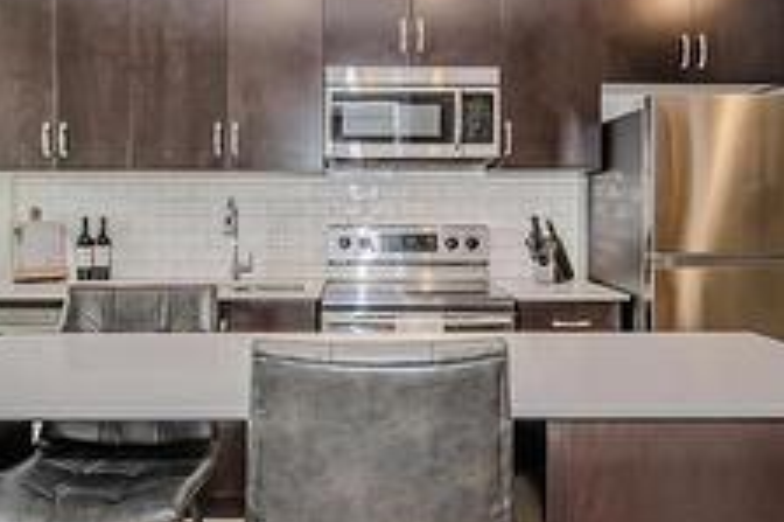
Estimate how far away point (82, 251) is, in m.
4.219
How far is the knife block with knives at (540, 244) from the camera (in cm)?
420.3
